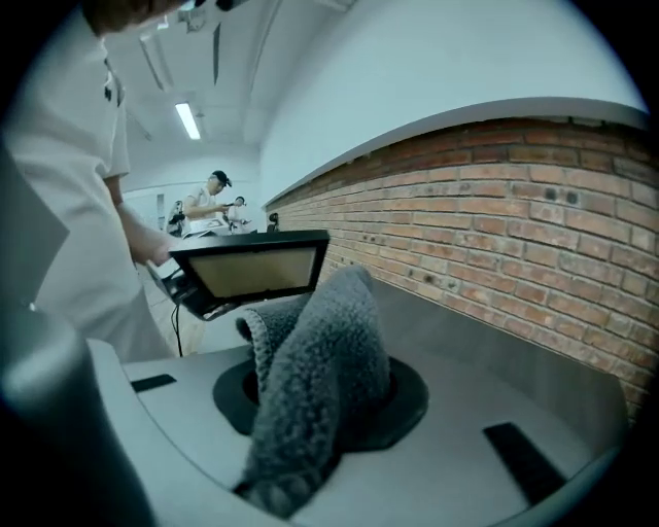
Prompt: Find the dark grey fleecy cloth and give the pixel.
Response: (320, 382)

